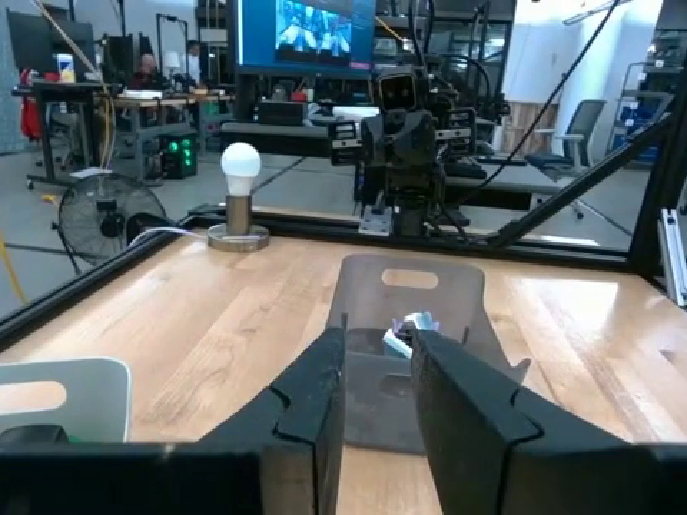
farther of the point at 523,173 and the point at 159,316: The point at 523,173
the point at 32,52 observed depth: 4211 millimetres
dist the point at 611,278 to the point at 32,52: 5187 millimetres
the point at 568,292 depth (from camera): 630 millimetres
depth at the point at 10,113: 5130 millimetres
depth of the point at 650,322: 559 millimetres
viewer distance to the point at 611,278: 697 millimetres
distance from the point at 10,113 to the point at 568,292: 6297 millimetres
